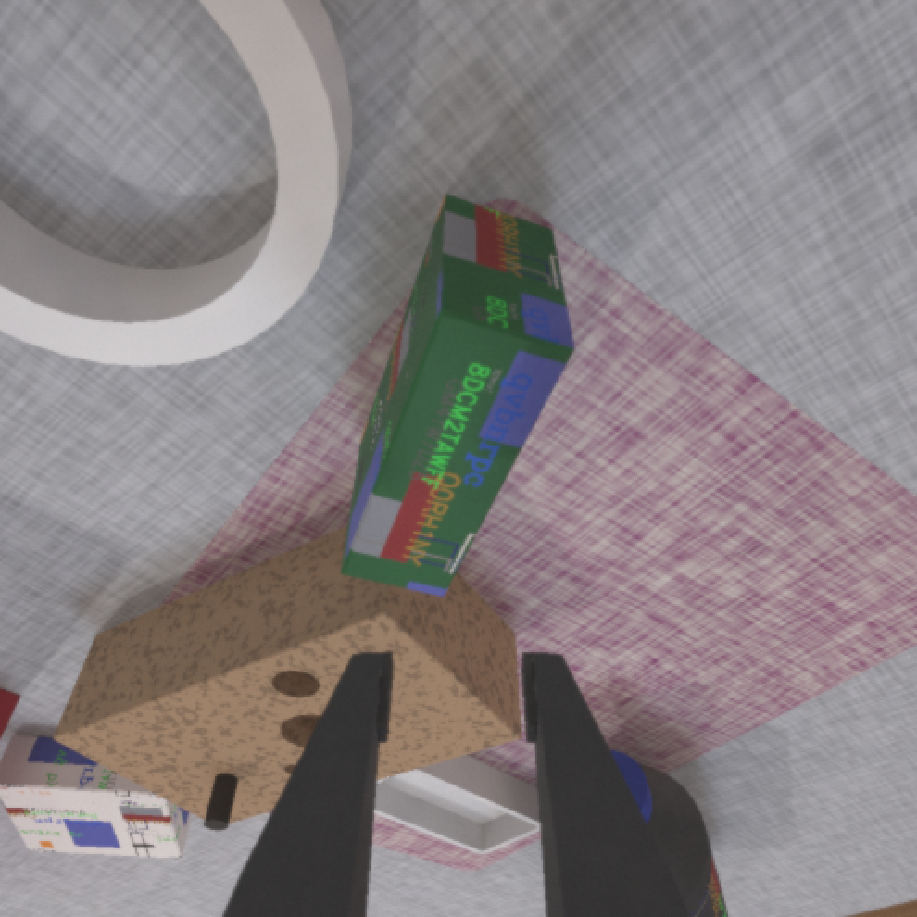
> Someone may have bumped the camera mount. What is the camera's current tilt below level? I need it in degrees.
48 degrees
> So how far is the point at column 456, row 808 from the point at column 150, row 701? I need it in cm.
18.8 cm
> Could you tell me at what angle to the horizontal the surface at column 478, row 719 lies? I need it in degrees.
0 degrees
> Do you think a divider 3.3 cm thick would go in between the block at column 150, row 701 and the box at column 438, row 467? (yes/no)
No
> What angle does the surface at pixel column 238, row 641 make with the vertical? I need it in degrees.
0 degrees
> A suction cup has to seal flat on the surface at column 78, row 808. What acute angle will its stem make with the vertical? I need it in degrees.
0 degrees
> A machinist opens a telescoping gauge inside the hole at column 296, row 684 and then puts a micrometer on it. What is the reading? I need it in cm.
1.4 cm
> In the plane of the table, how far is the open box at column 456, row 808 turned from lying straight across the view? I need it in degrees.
43 degrees
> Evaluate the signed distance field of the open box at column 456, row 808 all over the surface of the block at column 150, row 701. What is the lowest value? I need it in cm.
3.6 cm
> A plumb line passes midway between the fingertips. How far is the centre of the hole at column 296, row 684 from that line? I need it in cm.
9.1 cm
